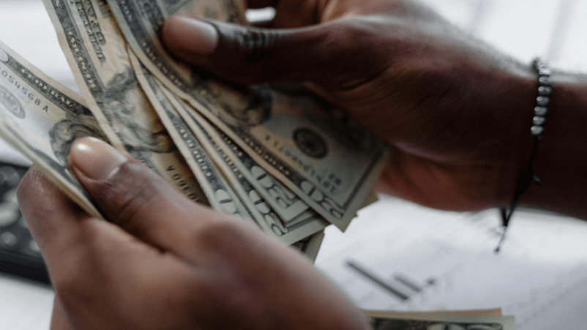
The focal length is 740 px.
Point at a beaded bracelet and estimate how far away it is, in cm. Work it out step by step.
Position in the image: (536, 138)
Endpoints: (500, 250), (546, 63)
Apparent size = sqrt((546 - 500)^2 + (250 - 63)^2) = 193 px
Physical size ≈ 7.5 cm
Depth = focal length * physical size / apparent size = 740 * 7.5 / 193 = 28.8 cm
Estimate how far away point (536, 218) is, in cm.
30.0
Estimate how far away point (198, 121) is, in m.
0.258
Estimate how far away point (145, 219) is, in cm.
19.2
